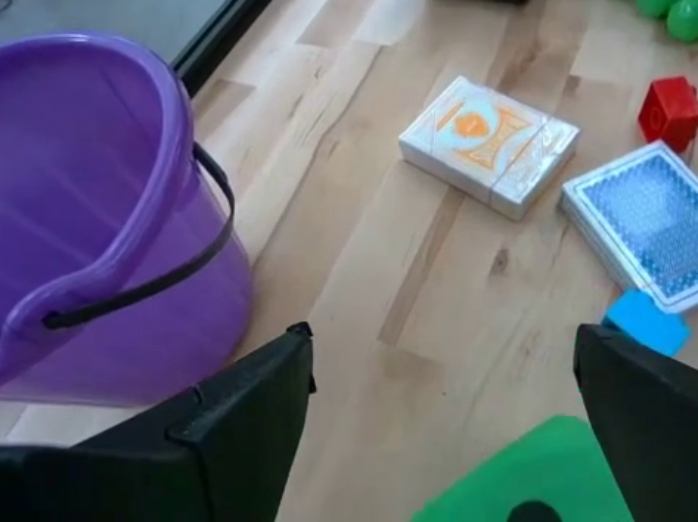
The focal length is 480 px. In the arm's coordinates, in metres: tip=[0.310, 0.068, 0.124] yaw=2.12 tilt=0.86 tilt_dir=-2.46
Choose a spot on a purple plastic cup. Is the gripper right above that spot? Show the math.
Purple plastic cup: pixel (61, 213)
Where the gripper would land: (471, 437)
Offset right in the picture ≈ -0.219 m
Offset up in the picture ≈ 0.117 m
Picture right, in the arm's axes = (cos(yaw), sin(yaw)) = (cos(2.12), sin(2.12)) = (-0.522, 0.853)
Picture up, in the arm's axes = (-sin(yaw), cos(yaw)) = (-0.853, -0.522)
Move = offset right × picture right + offset up × picture up = -0.219 × (-0.522, 0.853) + 0.117 × (-0.853, -0.522) = (0.015, -0.248) m
New position = tip + move = (0.310, 0.068) + (0.015, -0.248) = (0.325, -0.180) m
Length of the move = √(0.015² + (-0.248)²) = 0.248 m
Lined up (within 0.02 m)? 0.248 ≥ 0.02, so no
